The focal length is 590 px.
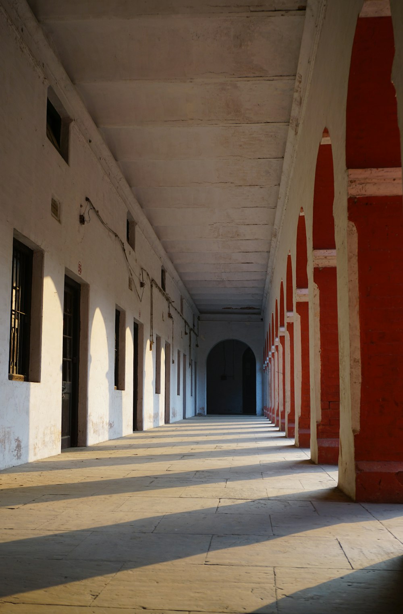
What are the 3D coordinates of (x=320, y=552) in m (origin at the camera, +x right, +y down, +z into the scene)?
(0.67, 1.39, 3.37)

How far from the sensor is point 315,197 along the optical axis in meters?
7.82

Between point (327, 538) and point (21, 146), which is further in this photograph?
point (21, 146)

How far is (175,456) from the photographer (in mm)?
8695

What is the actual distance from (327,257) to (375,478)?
3511 mm

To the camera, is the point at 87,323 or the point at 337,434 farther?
the point at 87,323

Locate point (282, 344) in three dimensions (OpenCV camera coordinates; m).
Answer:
(2.28, 1.04, 16.69)

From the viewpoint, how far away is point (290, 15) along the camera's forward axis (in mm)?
7484

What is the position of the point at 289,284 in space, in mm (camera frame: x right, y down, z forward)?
(1867, -472, 12664)

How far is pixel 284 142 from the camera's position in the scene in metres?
11.2

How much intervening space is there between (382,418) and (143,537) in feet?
8.12

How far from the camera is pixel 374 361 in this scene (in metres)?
5.22

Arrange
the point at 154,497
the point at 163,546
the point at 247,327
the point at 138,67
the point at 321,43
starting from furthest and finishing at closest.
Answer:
the point at 247,327 → the point at 138,67 → the point at 321,43 → the point at 154,497 → the point at 163,546

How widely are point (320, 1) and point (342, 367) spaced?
14.0 feet

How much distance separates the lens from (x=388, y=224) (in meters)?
5.34

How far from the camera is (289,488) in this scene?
5680 millimetres

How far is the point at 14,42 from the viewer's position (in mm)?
7199

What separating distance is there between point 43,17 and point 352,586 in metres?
7.41

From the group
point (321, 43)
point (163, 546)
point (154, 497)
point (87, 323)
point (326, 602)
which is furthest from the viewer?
point (87, 323)

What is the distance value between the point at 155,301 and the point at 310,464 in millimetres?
10624

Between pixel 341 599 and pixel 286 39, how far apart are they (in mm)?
7317

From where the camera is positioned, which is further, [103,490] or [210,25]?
[210,25]

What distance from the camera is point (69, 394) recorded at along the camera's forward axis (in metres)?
9.90
